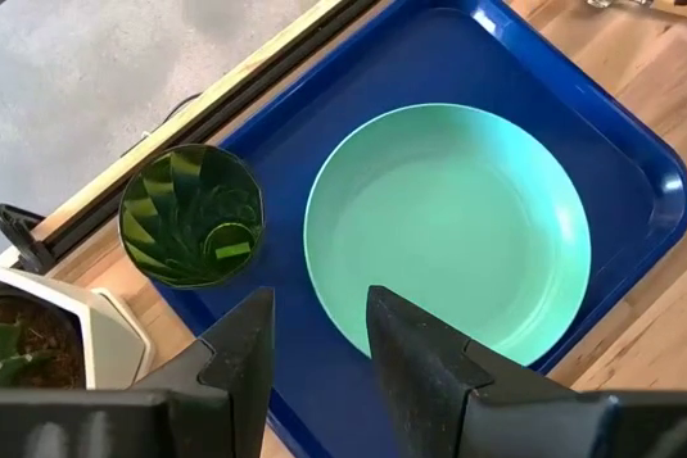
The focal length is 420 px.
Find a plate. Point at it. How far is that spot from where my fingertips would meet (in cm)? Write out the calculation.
Where the fingertips would meet: at (326, 307), depth ≈ 11.0 cm
Plate: at (448, 234), depth ≈ 40.6 cm
Ahead = object depth − fingertip depth = 40.6 − 11.0 = 29.6 cm
Right of the fingertips ≈ 14.7 cm
Down from the fingertips ≈ -2.0 cm
Total distance = √(ahead² + right² + down²) = √(29.6² + 14.7² + (-2.0)²) = 33.1 cm
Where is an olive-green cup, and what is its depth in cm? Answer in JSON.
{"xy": [191, 231], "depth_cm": 36.8}
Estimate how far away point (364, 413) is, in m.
0.38
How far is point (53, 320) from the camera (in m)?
0.28
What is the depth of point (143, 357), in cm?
37.4
